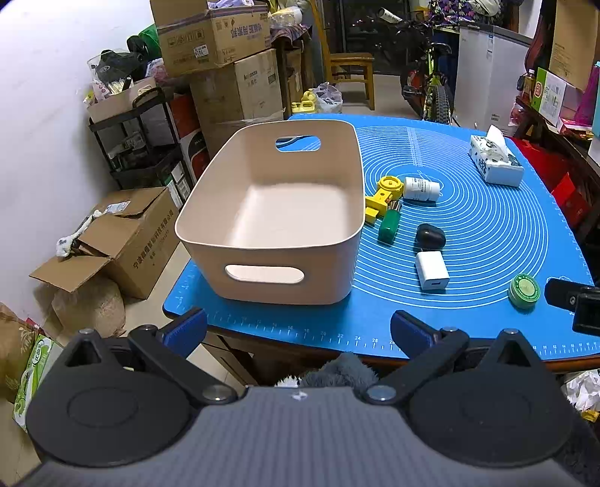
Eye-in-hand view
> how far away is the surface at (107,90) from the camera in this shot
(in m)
0.738 meters
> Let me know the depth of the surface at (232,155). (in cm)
42.5 centimeters
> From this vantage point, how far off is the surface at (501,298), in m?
0.307 meters
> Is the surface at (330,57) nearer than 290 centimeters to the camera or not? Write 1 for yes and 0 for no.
1
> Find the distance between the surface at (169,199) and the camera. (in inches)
39.5 inches
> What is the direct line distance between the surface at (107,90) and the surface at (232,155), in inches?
32.4 inches
